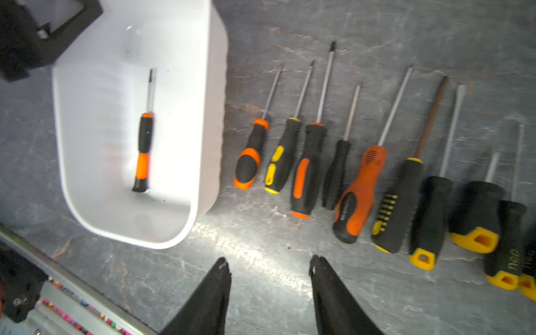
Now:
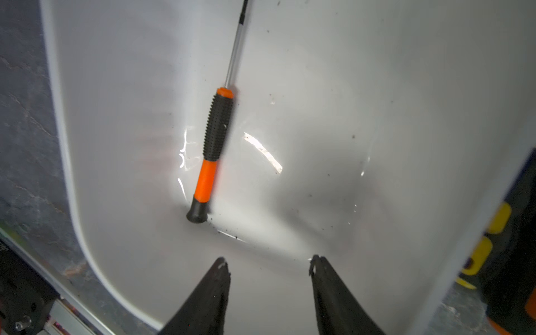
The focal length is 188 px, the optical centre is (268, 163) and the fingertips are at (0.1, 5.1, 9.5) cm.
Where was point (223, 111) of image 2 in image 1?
[146, 124]
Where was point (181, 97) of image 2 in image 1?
[126, 121]
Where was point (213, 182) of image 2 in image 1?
[147, 167]
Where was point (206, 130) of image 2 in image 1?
[138, 136]
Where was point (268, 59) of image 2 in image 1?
[167, 97]
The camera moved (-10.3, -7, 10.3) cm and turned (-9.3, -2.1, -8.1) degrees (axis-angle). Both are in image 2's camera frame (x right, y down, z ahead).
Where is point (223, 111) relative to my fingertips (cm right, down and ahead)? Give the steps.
Same point in image 1: (146, 124)
Lens distortion: small
With the camera's turn undone = (146, 124) rotated by (9.3, 2.1, 8.1) degrees = (158, 75)
Disparity in x = 158 - 223 = -65 px
Pixels from centre = 158 - 268 = -110 px
Depth = (focal length · move right - pixels from centre · move ahead) / disparity = (188 · (-10.3) - (-110) · 10.3) / (-65) = (-1936.4 - (-1133)) / (-65) = -803.4 / (-65) = 12.4 cm
Right of the camera ≈ -3.0 cm
Down from the camera ≈ -3.2 cm
From the fingertips = (right, down, depth) - fingertips = (-3.0, -3.2, 12.4) - (0.1, 5.1, 9.5) = (-3.1, -8.3, 2.9) cm
Between the fingers? no
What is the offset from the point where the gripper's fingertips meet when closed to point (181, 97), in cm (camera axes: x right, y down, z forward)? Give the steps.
Same point in image 1: (126, 121)
Lens distortion: small
With the camera's turn undone = (126, 121) rotated by (9.3, 2.1, 8.1) degrees = (138, 69)
Disparity in x = 138 - 181 = -43 px
Pixels from centre = 138 - 268 = -130 px
Depth = (focal length · move right - pixels from centre · move ahead) / disparity = (188 · (-10.3) - (-130) · 10.3) / (-43) = (-1936.4 - (-1339)) / (-43) = -597.4 / (-43) = 13.9 cm
Right of the camera ≈ -6.5 cm
Down from the camera ≈ -4.6 cm
From the fingertips = (right, down, depth) - fingertips = (-6.5, -4.6, 13.9) - (0.1, 5.1, 9.5) = (-6.6, -9.7, 4.4) cm
Between the fingers? no
